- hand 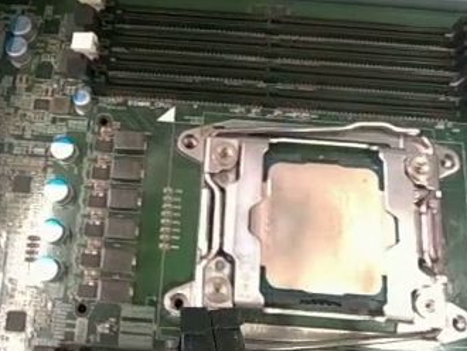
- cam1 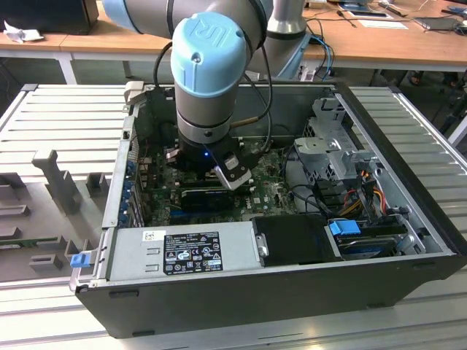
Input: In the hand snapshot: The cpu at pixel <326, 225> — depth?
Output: From where the picture was taken, the cpu at pixel <326, 225> is about 19.6 cm away.
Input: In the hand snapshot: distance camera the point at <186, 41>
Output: The camera is separated from the point at <186, 41> by 21.0 cm.
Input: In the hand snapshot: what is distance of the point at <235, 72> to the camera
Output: Measured from the camera, the point at <235, 72> is 21.0 cm away.
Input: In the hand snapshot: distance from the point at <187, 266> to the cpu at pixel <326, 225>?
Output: The direct distance between the point at <187, 266> and the cpu at pixel <326, 225> works out to 4.9 cm.
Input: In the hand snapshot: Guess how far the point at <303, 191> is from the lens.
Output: From the lens, the point at <303, 191> is about 19.8 cm away.
